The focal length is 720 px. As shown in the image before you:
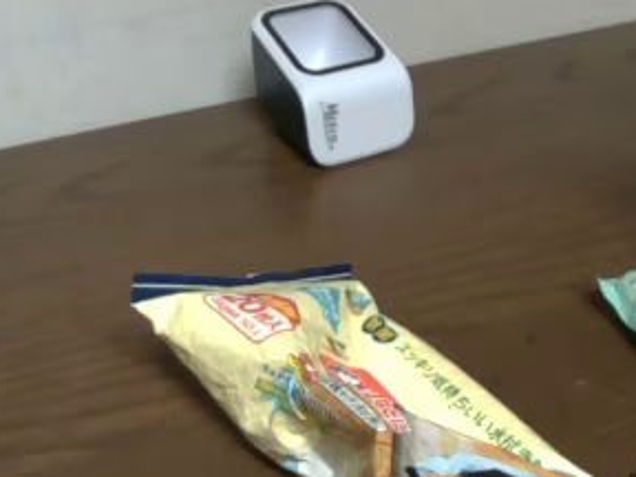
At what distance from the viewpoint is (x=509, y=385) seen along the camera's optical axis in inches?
13.29

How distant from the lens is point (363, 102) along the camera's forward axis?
50.2 centimetres

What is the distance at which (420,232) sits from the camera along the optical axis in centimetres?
44.5

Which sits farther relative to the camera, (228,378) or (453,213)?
(453,213)

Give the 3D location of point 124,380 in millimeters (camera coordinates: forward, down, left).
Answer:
(345, 69, 95)

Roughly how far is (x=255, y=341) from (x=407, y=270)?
160mm

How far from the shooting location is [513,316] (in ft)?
1.242

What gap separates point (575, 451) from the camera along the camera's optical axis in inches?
12.00

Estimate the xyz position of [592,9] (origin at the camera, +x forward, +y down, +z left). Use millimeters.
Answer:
(743, -233, -279)

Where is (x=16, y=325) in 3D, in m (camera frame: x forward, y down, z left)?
(0.381, 0.047, 0.164)

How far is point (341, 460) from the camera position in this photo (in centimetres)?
25.4

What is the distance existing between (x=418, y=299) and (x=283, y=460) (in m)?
0.138

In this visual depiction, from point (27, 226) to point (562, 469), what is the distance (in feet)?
1.177

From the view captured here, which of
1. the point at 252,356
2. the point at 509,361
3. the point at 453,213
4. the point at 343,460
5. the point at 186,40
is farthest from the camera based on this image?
the point at 186,40

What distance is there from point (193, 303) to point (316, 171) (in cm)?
24.6

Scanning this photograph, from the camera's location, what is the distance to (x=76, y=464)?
30.3cm

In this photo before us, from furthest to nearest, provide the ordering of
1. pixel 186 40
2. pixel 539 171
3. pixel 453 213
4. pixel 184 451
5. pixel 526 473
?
pixel 186 40 → pixel 539 171 → pixel 453 213 → pixel 184 451 → pixel 526 473

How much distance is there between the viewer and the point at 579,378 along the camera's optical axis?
0.339 meters

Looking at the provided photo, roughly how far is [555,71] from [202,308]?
1.620 ft

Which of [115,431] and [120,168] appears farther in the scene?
[120,168]

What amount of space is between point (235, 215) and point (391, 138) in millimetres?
134

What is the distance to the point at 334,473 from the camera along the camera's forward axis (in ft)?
0.841

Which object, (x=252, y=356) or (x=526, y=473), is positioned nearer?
(x=526, y=473)
